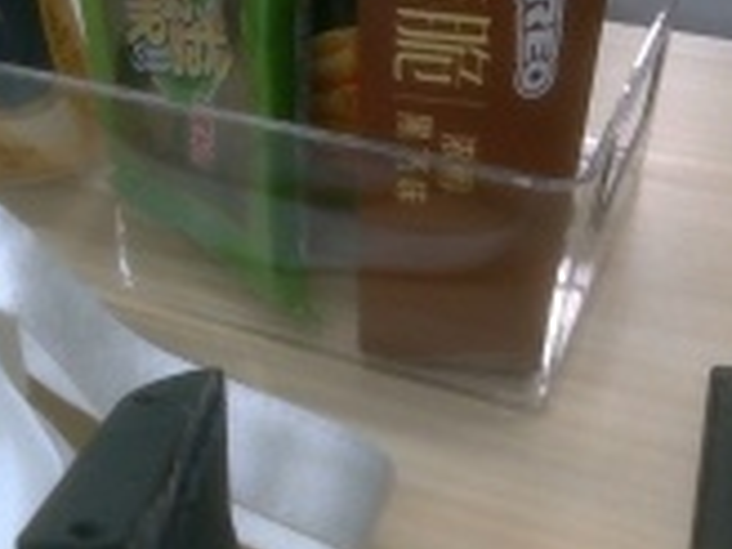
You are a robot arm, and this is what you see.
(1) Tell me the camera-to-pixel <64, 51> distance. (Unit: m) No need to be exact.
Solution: 0.33 m.
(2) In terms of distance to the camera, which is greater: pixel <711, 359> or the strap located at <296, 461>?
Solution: Pixel <711, 359>.
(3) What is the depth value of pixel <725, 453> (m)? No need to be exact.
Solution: 0.10 m.
